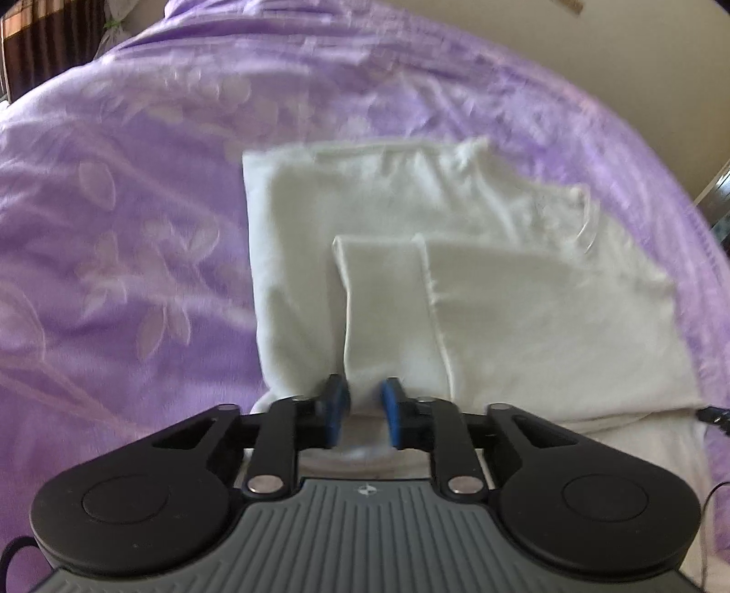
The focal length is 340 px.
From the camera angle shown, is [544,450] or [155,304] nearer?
[544,450]

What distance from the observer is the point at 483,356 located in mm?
197

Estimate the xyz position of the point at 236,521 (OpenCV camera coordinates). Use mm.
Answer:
(-23, 39, 49)

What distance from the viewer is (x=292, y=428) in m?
0.083

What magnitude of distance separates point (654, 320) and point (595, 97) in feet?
6.184

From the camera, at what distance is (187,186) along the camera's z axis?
7.48 inches

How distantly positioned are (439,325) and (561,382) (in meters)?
0.109

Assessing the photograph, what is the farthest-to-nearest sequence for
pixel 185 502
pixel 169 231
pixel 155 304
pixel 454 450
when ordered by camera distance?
pixel 169 231
pixel 155 304
pixel 454 450
pixel 185 502

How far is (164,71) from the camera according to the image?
20.4cm

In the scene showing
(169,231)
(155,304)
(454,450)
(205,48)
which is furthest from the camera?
(205,48)

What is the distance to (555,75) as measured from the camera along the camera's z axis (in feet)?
2.445

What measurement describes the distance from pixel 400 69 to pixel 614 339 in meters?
0.403

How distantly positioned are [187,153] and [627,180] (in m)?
0.724

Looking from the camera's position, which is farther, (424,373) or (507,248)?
(507,248)

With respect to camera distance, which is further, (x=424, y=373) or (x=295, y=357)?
(x=424, y=373)

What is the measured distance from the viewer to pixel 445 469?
0.212 ft

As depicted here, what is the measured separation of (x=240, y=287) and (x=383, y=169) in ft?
0.489

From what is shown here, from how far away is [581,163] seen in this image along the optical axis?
44.8 centimetres

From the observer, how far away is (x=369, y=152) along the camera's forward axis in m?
0.258

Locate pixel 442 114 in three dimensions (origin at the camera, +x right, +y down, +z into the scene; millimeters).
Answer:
(88, -218, 338)

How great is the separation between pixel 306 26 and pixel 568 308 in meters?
0.475

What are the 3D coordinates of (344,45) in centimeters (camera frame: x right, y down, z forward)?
(-2.8, -34.3, 35.2)

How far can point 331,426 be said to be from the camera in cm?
9.7
